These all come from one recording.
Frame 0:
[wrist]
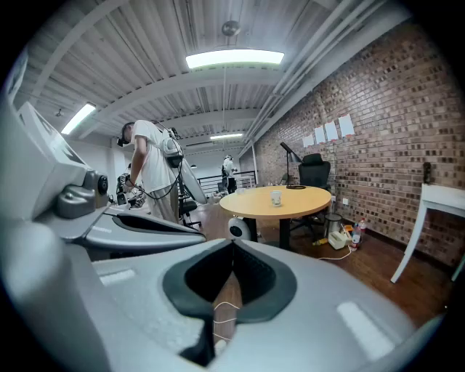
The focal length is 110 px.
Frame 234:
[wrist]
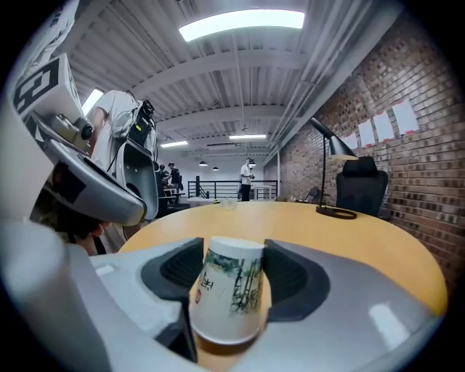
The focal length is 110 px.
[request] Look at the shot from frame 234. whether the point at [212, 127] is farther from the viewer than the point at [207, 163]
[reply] nope
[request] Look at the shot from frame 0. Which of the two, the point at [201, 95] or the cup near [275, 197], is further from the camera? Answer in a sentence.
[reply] Between the point at [201, 95] and the cup near [275, 197], the more distant from the lens is the point at [201, 95].
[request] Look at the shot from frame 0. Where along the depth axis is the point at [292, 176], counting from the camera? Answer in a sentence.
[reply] The point at [292, 176] appears at a camera distance of 2.72 m.
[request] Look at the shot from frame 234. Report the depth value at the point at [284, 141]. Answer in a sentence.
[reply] Seen from the camera, the point at [284, 141] lies at a depth of 4.01 m.
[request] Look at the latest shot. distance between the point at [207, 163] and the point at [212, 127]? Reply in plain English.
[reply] Straight-line distance, the point at [207, 163] to the point at [212, 127]: 1.59 m.
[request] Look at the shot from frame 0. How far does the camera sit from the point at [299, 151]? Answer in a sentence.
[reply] Along the camera's viewing axis, the point at [299, 151] is 2.28 m out.
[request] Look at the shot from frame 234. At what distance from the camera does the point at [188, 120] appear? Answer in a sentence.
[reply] The range from the camera to the point at [188, 120] is 2.90 m.
